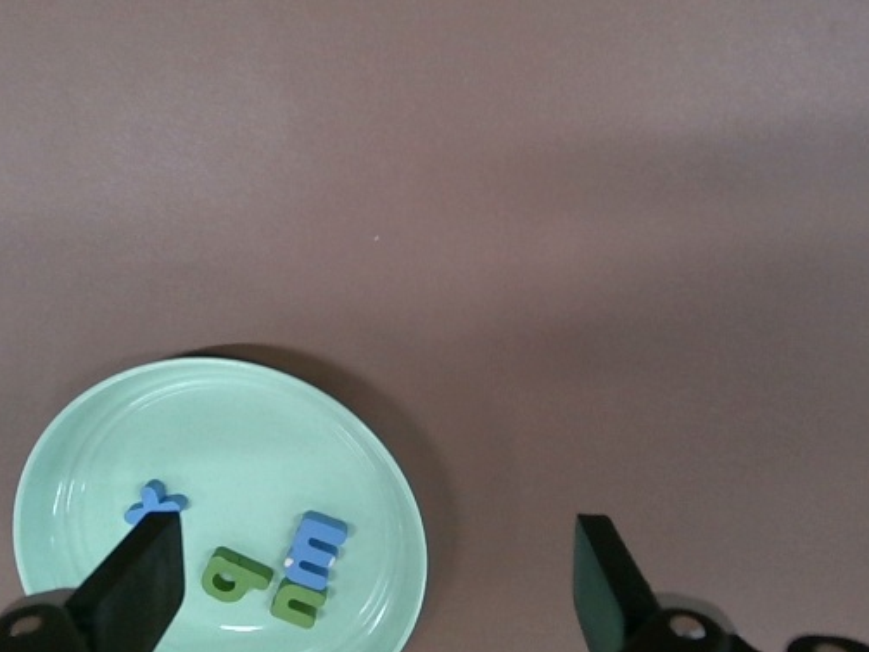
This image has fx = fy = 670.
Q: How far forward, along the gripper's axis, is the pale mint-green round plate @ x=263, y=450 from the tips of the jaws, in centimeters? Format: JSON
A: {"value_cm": 16}
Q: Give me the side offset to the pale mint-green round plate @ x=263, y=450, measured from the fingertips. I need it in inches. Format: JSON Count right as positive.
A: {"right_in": -3}
